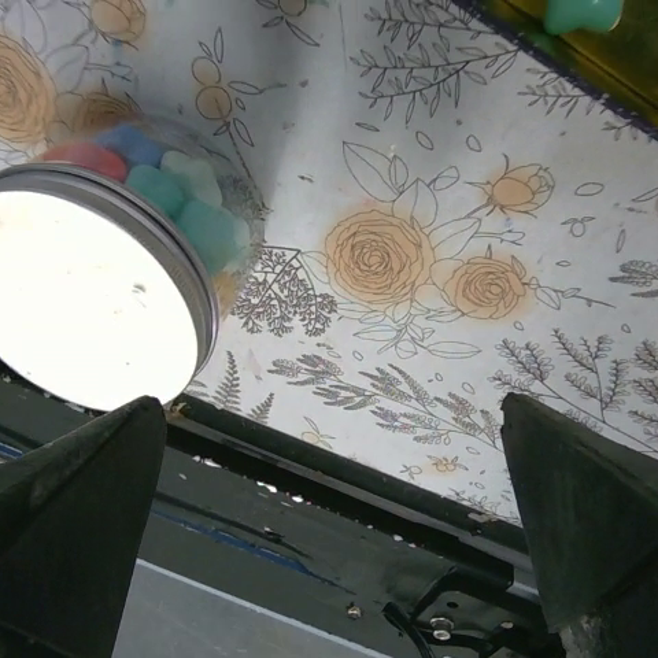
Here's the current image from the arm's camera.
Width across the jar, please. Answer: 7.4 cm
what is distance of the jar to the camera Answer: 16.1 cm
